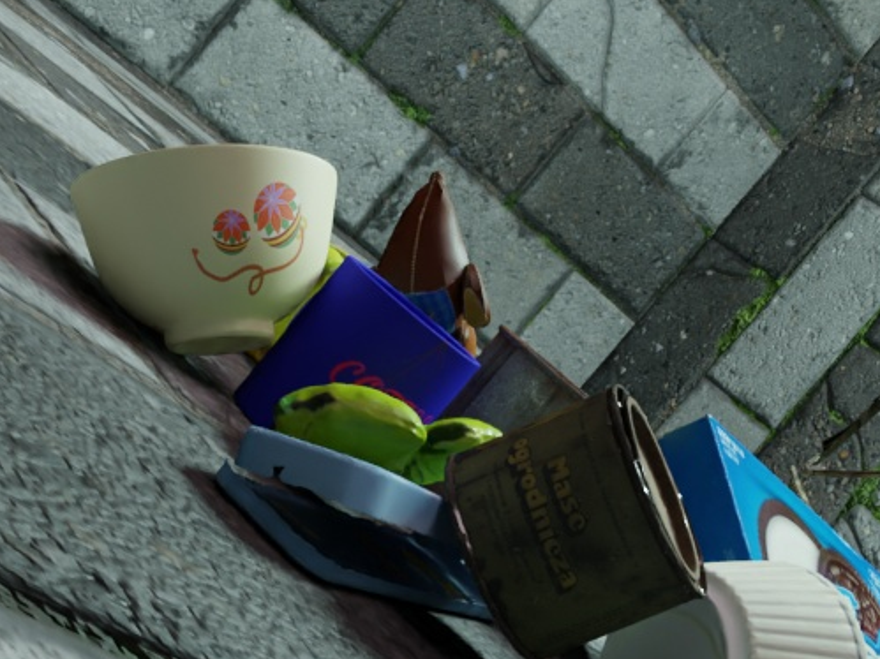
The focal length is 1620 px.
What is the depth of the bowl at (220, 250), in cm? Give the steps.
Opposite edges: (70, 193), (336, 193)
Physical size ≈ 11.9 cm
Apparent size = 336 - 70 = 266 px
Depth = focal length · physical size / apparent size = 1620 · 11.9 / 266 = 72.5 cm
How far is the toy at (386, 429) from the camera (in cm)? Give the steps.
Opposite edges: (289, 392), (475, 447)
Physical size ≈ 8.2 cm
Apparent size = √((475 - 289)² + (447 - 392)²) = 194 px
Depth = focal length · physical size / apparent size = 1620 · 8.2 / 194 = 68.5 cm
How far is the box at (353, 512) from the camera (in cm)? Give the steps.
Opposite edges: (216, 478), (472, 575)
Physical size ≈ 11.0 cm
Apparent size = √((472 - 216)² + (575 - 478)²) = 274 px
Depth = focal length · physical size / apparent size = 1620 · 11.0 / 274 = 65.0 cm
